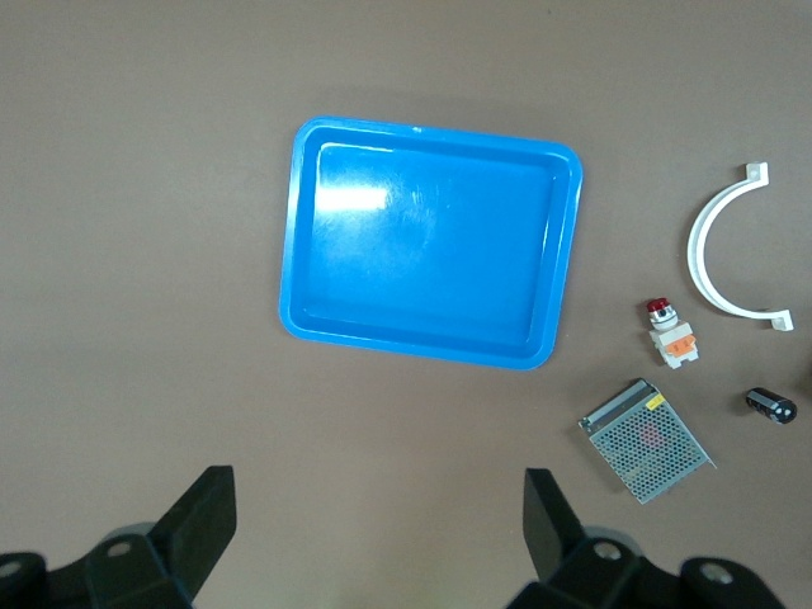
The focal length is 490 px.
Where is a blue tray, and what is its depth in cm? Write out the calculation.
Position in the image: (429, 235)
Edges: (287, 223), (567, 260)
Size in the image = √((567 - 287)² + (260 - 223)²) = 282 px
True size ≈ 33.0 cm
Distance = focal length · true size / size in the image = 490 · 33.0 / 282 = 57.3 cm
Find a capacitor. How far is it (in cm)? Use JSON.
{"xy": [779, 409], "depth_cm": 55.5}
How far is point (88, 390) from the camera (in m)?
0.657
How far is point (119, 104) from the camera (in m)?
0.599
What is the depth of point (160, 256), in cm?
62.4
